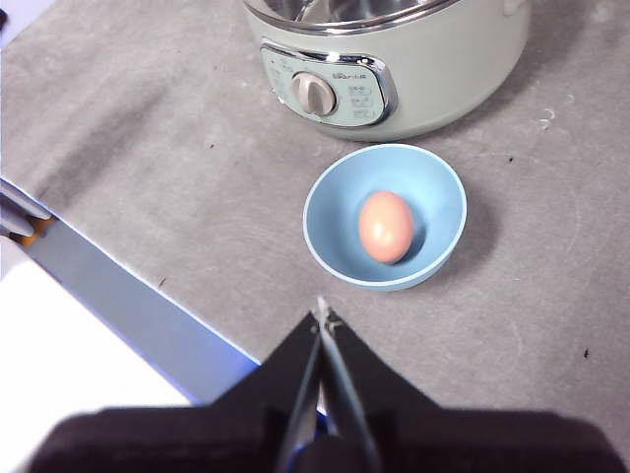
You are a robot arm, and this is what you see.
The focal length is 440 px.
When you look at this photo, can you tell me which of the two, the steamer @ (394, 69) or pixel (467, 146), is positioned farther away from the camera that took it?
Pixel (467, 146).
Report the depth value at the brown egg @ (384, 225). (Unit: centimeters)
~34.0 centimeters.
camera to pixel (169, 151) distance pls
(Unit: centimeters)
~49.8 centimeters.
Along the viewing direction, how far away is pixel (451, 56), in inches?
~12.9 inches.
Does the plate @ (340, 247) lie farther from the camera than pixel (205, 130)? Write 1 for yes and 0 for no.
0
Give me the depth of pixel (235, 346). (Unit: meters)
~0.369 meters.
